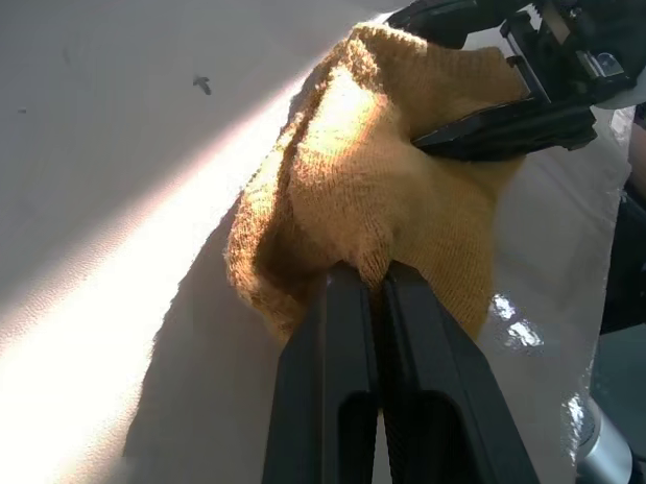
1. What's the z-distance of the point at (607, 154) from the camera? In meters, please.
0.275 m
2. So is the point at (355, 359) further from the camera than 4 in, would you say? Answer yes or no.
No
